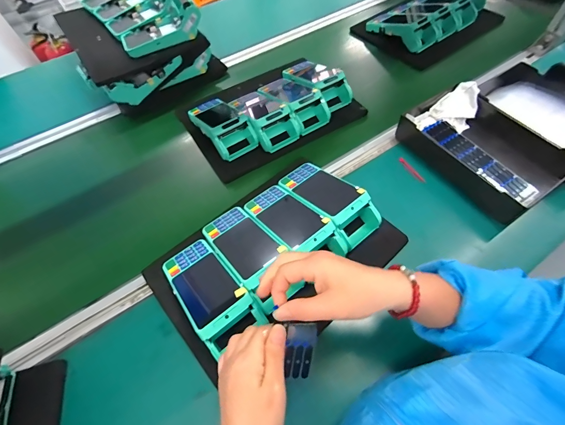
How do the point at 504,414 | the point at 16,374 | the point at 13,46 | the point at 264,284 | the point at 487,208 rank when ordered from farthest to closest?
1. the point at 13,46
2. the point at 487,208
3. the point at 16,374
4. the point at 264,284
5. the point at 504,414

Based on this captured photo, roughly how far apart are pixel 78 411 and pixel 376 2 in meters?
1.24

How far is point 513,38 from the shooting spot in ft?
2.56

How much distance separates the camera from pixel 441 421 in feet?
0.76

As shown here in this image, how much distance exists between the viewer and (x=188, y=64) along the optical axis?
683mm

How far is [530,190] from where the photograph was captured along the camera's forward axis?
0.49 m

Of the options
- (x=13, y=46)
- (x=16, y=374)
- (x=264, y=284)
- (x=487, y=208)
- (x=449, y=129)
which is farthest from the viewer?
(x=13, y=46)

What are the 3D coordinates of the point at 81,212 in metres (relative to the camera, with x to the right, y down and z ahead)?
(-0.605, 0.001, 0.898)

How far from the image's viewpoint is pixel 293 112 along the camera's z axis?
572mm

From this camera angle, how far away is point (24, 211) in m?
0.79

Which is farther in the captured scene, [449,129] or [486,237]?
[449,129]

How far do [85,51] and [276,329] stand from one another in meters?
0.70

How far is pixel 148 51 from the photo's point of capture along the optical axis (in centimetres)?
62.7

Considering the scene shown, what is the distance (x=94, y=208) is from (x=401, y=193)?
34.85 inches

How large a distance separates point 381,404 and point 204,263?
27.6 cm

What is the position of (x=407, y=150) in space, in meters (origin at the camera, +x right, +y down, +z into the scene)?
(0.237, -0.118, 0.566)

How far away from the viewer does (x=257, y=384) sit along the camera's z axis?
25.2cm

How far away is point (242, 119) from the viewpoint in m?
0.56

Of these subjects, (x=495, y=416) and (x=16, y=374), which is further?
(x=16, y=374)

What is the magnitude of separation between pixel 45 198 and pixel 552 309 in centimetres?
105.9

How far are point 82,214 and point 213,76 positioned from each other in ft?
1.89

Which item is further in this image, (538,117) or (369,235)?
(538,117)

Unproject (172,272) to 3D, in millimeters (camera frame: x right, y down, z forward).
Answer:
(-158, 85, 427)
